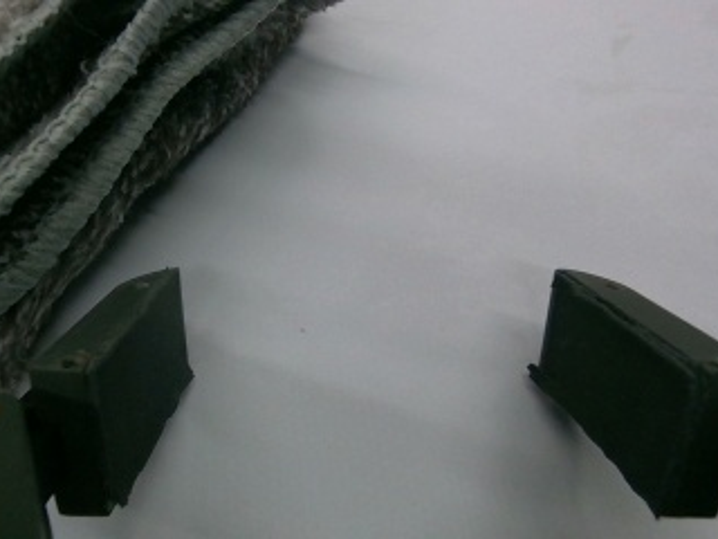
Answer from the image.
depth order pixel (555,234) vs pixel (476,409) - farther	pixel (555,234)
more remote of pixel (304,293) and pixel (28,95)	pixel (304,293)
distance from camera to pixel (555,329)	8.4 centimetres
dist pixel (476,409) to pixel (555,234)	4.9 centimetres
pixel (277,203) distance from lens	12.3 centimetres
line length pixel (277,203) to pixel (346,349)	4.2 centimetres
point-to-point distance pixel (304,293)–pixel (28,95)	6.5 centimetres
